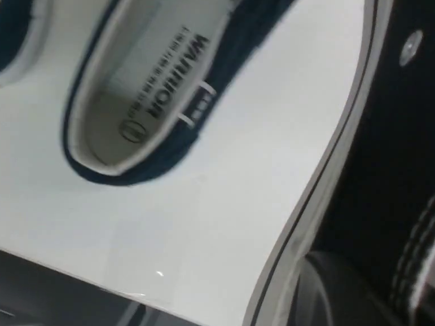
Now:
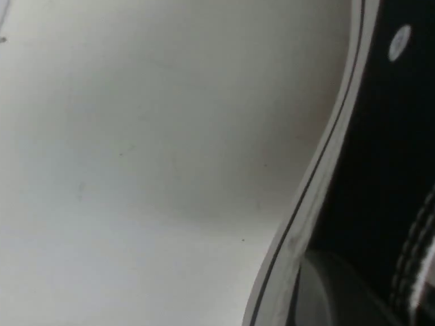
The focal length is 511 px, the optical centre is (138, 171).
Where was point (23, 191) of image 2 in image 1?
[254, 122]
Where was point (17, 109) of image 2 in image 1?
[269, 65]
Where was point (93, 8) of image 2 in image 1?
[342, 12]
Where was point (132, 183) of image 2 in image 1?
[331, 136]
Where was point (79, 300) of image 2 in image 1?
[266, 212]
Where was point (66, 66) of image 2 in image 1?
[311, 45]
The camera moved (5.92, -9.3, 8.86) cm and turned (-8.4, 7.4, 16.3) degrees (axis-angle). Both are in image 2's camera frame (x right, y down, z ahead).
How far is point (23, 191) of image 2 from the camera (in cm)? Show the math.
Match in image 1: (254, 122)
Lens distortion: small
Corrected for the turn = (254, 122) rotated by (8.4, -7.4, -16.3) degrees = (160, 25)
Disparity in y = 25 - 191 = -166 px
Pixels from centre = 25 - 171 = -146 px
Depth = (focal length × move down - pixels from centre × move ahead) / disparity = (511 × (-9.3) - (-146) × 8.86) / (-166) = (-4752.3 - (-1293.56)) / (-166) = -3458.74 / (-166) = 20.8 cm
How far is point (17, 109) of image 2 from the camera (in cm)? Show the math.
Match in image 1: (269, 65)
Lens distortion: small
Corrected for the turn = (269, 65) rotated by (8.4, -7.4, -16.3) degrees = (159, -37)
Disparity in y = -37 - 109 = -146 px
Pixels from centre = -37 - 171 = -208 px
Depth = (focal length × move down - pixels from centre × move ahead) / disparity = (511 × (-9.3) - (-208) × 8.86) / (-146) = (-4752.3 - (-1842.88)) / (-146) = -2909.42 / (-146) = 19.9 cm
